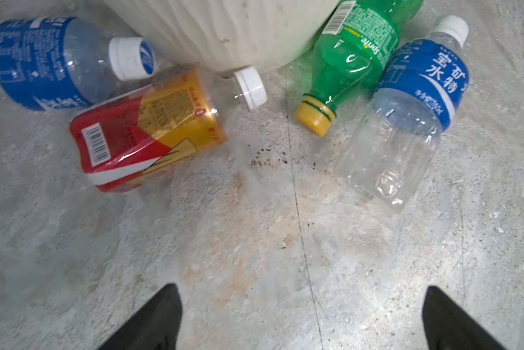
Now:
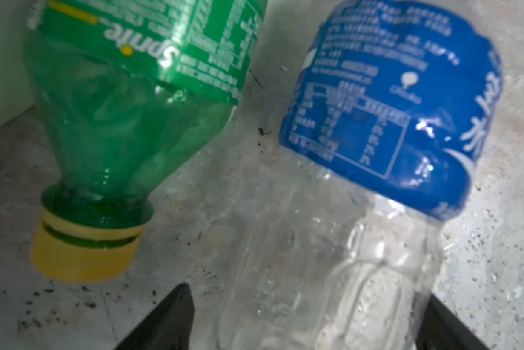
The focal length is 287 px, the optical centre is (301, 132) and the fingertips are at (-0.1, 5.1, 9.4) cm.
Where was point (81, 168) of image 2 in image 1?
[325, 84]
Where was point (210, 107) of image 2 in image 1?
[377, 72]
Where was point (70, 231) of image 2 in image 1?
[318, 104]
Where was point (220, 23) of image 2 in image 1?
[390, 45]
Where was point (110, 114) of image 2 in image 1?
[350, 66]
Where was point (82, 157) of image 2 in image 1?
[329, 79]
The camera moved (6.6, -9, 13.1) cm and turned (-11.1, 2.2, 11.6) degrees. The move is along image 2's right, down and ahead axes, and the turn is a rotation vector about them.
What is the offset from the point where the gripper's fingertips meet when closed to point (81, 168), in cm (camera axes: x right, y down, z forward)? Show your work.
Match in image 1: (325, 84)
Lens distortion: small
With the camera's turn undone = (325, 84) rotated by (11.1, -2.2, -11.6) degrees = (298, 22)
Shift in x = 298 - 81 = 217 px
Pixels from centre = 298 - 301 = -3 px
Depth = (focal length * move right - pixels from centre * move ahead) / shift = (287 * 6.6 - (-3) * 13.1) / 217 = (1894.2 - (-39.3)) / 217 = 1933.5 / 217 = 8.9 cm
Right of the camera = (x - centre x) * depth / focal length = (81 - 301) * 8.9 / 287 = -6.8 cm
Down from the camera = (y - centre y) * depth / focal length = (168 - 132) * 8.9 / 287 = 1.1 cm
From the fingertips = (right, down, depth) - fingertips = (-6.8, 1.1, 8.9) - (-0.1, 5.1, 9.4) = (-6.7, -4.0, -0.5) cm
Would the fingertips close on that exact spot? no
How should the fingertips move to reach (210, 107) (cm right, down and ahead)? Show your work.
Match in image 1: (377, 72)
Lens distortion: small
With the camera's turn undone = (377, 72) rotated by (11.1, -2.2, -11.6) degrees = (350, -2)
Shift in x = 350 - 210 = 140 px
Pixels from centre = 350 - 301 = 49 px
Depth = (focal length * move right - pixels from centre * move ahead) / shift = (287 * 6.6 - 49 * 13.1) / 140 = (1894.2 - 641.9) / 140 = 1252.3 / 140 = 8.9 cm
Right of the camera = (x - centre x) * depth / focal length = (210 - 301) * 8.9 / 287 = -2.8 cm
Down from the camera = (y - centre y) * depth / focal length = (107 - 132) * 8.9 / 287 = -0.8 cm
From the fingertips = (right, down, depth) - fingertips = (-2.8, -0.8, 8.9) - (-0.1, 5.1, 9.4) = (-2.7, -5.9, -0.5) cm
Would the fingertips close on that exact spot? no
